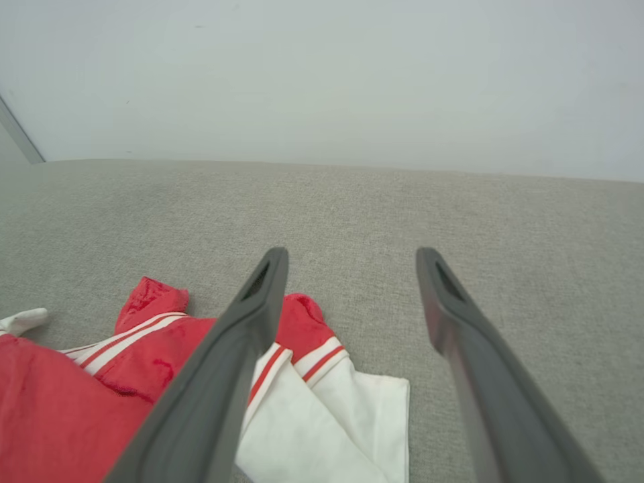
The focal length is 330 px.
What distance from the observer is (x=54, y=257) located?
33.9cm

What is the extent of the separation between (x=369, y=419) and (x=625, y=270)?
0.246 meters

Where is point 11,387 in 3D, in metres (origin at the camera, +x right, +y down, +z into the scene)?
(-0.164, 0.077, 0.176)

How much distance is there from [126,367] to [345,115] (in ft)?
1.614

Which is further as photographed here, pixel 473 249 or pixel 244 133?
pixel 244 133

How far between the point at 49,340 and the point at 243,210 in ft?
0.649

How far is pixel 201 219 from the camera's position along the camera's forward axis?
0.362 meters

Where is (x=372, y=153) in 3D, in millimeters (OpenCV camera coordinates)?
(91, -159, 584)

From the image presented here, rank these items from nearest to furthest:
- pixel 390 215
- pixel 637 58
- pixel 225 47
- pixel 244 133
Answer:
pixel 390 215
pixel 637 58
pixel 225 47
pixel 244 133

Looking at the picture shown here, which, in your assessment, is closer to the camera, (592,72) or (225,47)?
(592,72)

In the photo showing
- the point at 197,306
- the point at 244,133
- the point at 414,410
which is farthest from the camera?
the point at 244,133

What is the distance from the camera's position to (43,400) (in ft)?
0.563

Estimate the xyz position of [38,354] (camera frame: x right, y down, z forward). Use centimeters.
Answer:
(-16.3, 6.5, 19.4)

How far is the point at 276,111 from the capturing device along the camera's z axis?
584 mm

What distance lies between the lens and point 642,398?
0.176 m

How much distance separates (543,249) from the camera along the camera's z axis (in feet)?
0.897

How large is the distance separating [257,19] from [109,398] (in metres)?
0.533

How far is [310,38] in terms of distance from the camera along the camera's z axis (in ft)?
1.626

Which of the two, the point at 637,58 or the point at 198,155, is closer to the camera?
the point at 637,58

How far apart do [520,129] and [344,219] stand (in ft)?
1.199

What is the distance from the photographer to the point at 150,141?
2.321 feet

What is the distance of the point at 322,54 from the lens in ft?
1.654

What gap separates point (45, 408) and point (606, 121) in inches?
27.08
